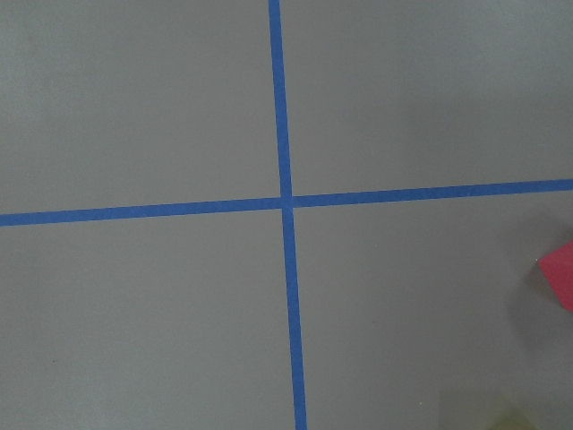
Camera distance of point (173,248)? A rough figure will do. -> 36 cm
Need depth of point (331,160) from the camera. A rough figure will do. -> 36 cm
camera to point (22,407) distance pls
A rough figure will do. -> 36 cm
Along the viewing direction, how far away is point (243,311)? A rough figure will do. -> 36 cm
how far is it point (152,14) to point (551,28)
A rough figure will do. -> 35 cm
I'd like the distance from the camera to point (551,28). A rough figure will do. -> 37 cm
Say how far point (362,338) is from point (243,311). A rough figure will do. -> 11 cm
depth from camera for point (152,14)
A rough figure will do. -> 36 cm
